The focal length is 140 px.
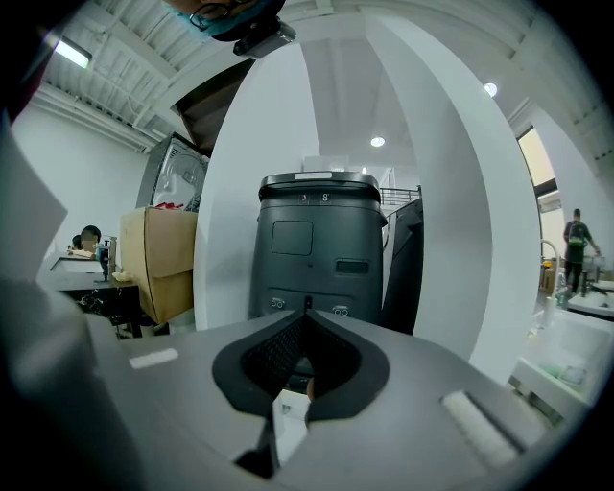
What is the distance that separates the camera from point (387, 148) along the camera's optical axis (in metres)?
4.543

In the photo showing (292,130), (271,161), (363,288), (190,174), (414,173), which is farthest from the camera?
(414,173)

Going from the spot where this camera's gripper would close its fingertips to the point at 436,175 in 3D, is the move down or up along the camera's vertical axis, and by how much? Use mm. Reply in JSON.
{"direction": "up", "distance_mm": 224}

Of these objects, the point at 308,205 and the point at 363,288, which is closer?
the point at 363,288

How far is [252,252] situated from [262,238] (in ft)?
1.060

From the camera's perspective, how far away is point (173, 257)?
1.504 ft

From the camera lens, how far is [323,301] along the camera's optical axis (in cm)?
48.9

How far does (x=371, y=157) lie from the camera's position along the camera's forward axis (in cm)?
510.8

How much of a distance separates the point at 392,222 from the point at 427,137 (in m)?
0.611

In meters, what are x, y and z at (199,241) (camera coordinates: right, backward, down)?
(-0.467, -0.546, 0.001)

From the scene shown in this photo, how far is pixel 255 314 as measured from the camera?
554mm

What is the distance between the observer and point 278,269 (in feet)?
1.754

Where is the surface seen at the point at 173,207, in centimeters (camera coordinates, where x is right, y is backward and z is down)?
(-89.9, -76.1, -22.5)

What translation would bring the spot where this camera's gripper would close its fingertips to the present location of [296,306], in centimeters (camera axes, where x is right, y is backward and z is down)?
(-3.0, -39.8, 18.6)

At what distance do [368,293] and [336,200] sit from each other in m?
0.357

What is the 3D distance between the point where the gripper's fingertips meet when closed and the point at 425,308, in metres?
0.419

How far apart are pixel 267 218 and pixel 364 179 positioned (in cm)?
39.9

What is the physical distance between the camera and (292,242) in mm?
532

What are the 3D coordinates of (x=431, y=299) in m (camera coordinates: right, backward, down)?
(0.323, -0.295, 0.153)

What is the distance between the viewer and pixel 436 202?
0.989ft

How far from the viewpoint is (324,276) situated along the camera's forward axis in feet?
1.631

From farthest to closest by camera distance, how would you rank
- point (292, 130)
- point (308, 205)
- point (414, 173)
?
point (414, 173)
point (292, 130)
point (308, 205)

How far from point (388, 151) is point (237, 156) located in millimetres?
6095

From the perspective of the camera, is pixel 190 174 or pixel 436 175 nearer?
pixel 436 175

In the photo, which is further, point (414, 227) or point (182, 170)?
point (182, 170)

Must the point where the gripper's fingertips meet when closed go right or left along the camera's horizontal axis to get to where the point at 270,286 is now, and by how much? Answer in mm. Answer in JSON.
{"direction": "left", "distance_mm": 136}

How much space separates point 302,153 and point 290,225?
1.559m
